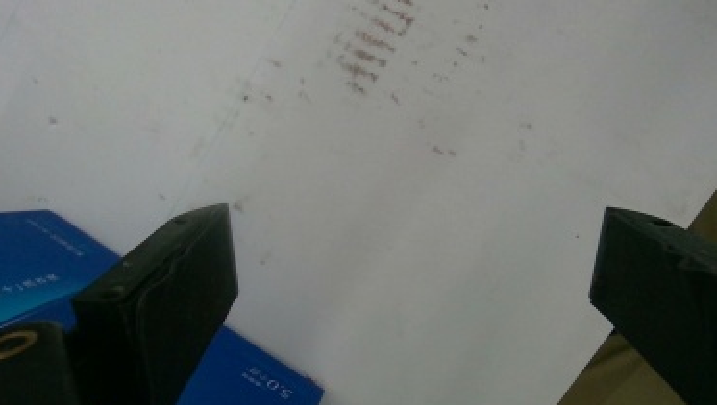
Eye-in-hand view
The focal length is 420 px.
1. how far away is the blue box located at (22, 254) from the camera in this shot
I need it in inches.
9.9 in
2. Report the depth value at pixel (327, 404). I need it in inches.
11.8 in
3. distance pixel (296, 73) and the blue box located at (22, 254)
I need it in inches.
7.9 in
